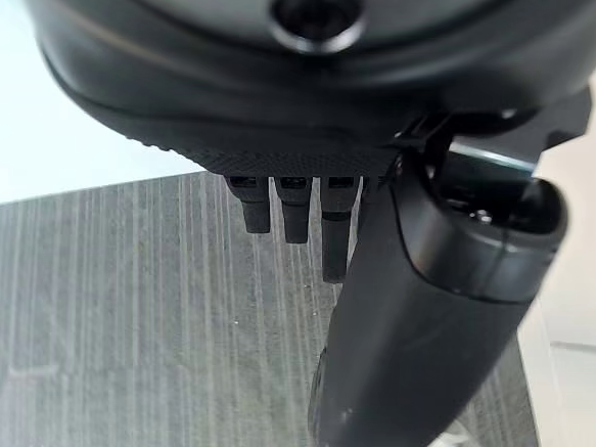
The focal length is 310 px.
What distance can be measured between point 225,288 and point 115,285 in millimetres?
251

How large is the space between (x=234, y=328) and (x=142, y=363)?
0.690 feet

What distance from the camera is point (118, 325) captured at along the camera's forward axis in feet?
2.210

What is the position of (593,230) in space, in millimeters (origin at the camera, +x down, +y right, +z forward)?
(8, 336, 327)

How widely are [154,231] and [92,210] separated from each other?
0.555 ft

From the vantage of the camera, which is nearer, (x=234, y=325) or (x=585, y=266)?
(x=585, y=266)

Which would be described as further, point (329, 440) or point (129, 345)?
point (129, 345)

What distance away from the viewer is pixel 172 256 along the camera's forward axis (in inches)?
26.30

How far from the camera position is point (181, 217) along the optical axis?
2.221 feet

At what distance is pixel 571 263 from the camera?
36.8 cm

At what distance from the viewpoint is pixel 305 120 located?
0.056 metres

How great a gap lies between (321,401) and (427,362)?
1.54 inches

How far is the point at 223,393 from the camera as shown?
608 mm

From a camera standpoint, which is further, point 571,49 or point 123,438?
point 123,438

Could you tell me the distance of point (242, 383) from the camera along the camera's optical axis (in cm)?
60.3

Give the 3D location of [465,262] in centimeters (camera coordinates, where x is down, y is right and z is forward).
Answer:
(0.7, 2.9, 5.2)

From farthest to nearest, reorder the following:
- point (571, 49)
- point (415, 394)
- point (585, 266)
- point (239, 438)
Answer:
point (239, 438) → point (585, 266) → point (415, 394) → point (571, 49)

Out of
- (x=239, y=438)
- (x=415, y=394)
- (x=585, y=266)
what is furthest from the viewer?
(x=239, y=438)

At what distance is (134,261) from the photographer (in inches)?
27.03

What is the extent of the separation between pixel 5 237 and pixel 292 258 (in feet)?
2.304

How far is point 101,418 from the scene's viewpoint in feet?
2.155

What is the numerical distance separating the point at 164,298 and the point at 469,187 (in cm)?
69.6

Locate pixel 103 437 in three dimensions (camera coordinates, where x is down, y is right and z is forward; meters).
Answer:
(0.441, -0.399, 0.651)
